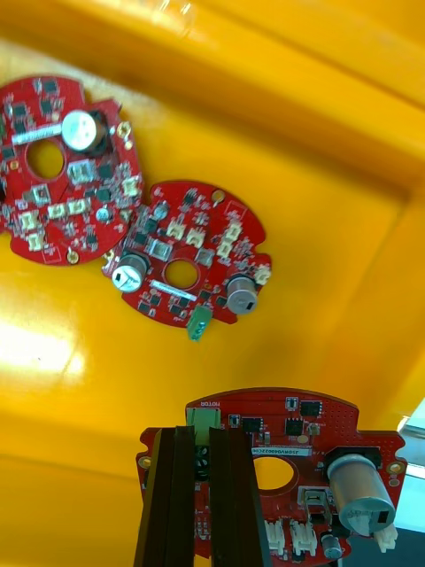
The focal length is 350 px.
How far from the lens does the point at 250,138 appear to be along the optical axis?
0.586 feet

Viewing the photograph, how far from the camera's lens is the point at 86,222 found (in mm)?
177

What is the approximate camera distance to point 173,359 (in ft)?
0.748

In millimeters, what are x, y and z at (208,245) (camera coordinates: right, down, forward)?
(2, -16, 189)

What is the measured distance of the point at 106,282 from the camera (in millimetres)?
204

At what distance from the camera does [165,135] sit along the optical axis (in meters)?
0.175

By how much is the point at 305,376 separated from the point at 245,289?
0.097m

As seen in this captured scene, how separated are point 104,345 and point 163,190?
0.347 feet

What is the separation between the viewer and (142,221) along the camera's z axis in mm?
182

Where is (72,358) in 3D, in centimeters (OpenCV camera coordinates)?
(-8.4, 5.4, 22.2)

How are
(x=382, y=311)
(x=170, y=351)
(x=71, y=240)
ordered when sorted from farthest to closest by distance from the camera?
1. (x=170, y=351)
2. (x=382, y=311)
3. (x=71, y=240)

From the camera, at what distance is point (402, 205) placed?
0.654 ft

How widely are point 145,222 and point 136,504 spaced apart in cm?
20.3

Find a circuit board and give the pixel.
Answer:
(291, 443)

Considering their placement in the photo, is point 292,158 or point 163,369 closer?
point 292,158

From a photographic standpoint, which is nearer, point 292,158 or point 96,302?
point 292,158

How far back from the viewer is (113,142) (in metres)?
0.163

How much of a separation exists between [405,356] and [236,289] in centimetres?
9.4
